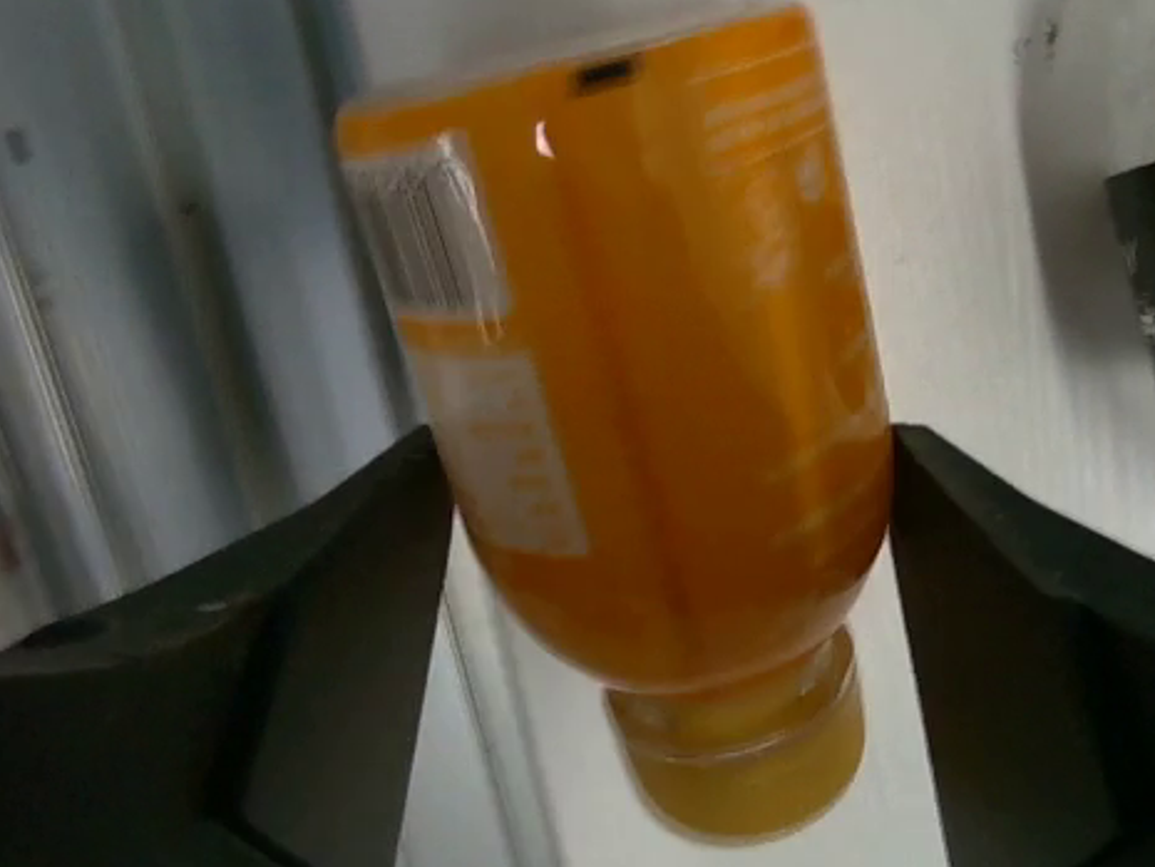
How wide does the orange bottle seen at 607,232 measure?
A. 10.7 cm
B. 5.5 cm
B
